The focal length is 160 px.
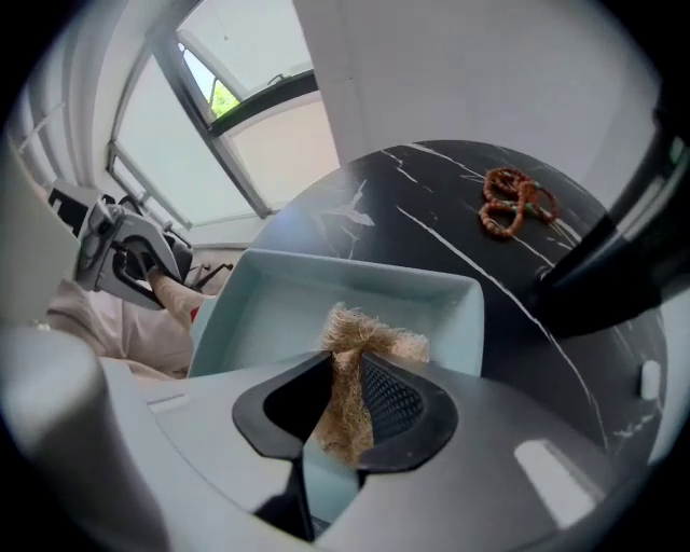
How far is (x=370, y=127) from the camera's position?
16.53 inches

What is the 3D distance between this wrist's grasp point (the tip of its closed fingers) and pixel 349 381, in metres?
0.03

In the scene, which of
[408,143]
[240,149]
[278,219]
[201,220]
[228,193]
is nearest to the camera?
[278,219]

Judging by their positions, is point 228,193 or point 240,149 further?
point 228,193

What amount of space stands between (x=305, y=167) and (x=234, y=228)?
3.287 feet

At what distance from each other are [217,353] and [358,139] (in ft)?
2.15

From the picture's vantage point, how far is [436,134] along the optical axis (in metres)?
0.38

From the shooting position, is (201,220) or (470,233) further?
(201,220)

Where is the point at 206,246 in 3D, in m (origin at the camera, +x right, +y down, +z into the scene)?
(-1.588, -0.322, 1.508)

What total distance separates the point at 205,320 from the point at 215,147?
1.33 metres

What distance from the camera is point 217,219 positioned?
1585 mm

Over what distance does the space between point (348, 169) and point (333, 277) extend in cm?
21.1

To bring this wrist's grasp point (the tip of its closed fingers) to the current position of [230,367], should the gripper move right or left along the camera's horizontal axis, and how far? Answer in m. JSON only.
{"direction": "left", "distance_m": 0.107}

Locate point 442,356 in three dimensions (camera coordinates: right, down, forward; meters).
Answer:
(0.067, 0.057, 0.098)

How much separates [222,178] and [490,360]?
1733 millimetres

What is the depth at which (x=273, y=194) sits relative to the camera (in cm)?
121.1

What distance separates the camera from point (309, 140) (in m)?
0.78

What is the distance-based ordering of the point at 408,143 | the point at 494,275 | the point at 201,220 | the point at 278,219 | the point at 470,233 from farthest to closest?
the point at 201,220, the point at 408,143, the point at 278,219, the point at 470,233, the point at 494,275

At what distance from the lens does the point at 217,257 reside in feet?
4.62

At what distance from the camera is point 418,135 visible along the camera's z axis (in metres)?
0.40

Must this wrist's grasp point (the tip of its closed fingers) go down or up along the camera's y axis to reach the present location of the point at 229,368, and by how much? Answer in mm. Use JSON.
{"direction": "down", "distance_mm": 39}

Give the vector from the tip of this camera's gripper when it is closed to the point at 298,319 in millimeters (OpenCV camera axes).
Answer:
(-35, -13, 31)

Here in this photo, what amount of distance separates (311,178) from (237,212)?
95.8 centimetres

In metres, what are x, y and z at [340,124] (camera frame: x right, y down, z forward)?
(-0.021, -0.495, 0.426)

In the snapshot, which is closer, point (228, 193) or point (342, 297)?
point (342, 297)

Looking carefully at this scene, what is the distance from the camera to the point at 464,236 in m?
0.14

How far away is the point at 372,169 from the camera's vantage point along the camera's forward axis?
23.3 cm
